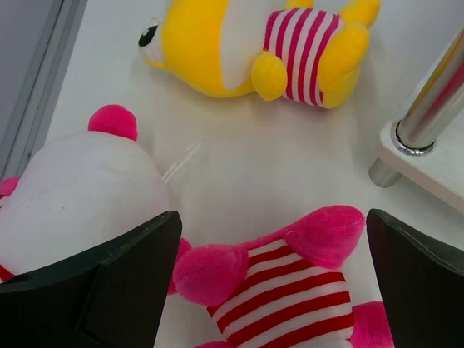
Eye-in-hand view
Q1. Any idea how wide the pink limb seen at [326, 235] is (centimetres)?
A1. My estimate is 3.3 cm.

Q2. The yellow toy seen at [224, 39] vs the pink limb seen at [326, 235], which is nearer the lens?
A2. The pink limb is nearer.

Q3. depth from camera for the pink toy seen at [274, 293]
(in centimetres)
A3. About 17.7 cm from the camera.

